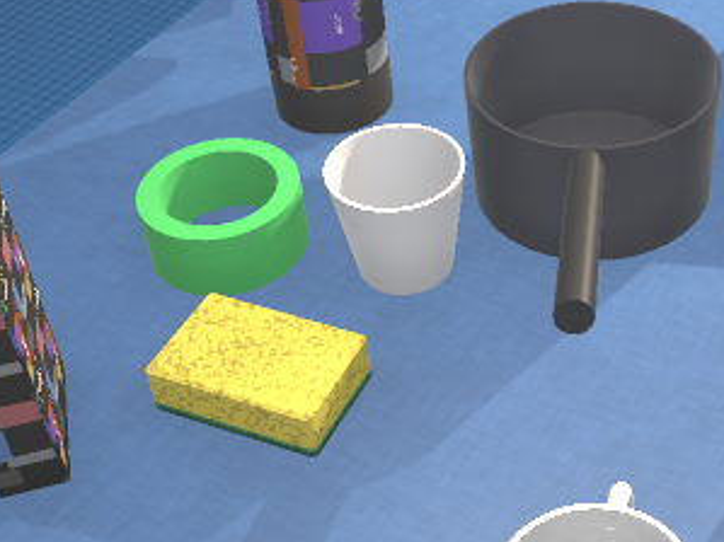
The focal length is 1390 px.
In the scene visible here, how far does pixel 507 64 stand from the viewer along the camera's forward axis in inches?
38.01

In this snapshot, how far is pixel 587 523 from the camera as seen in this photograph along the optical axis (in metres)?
0.646

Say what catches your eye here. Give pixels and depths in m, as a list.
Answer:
- pot (592, 100): 1.007 m

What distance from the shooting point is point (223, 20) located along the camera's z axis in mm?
1160

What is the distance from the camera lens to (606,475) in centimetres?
77.0

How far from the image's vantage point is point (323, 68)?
991mm

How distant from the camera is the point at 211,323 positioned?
2.783 feet
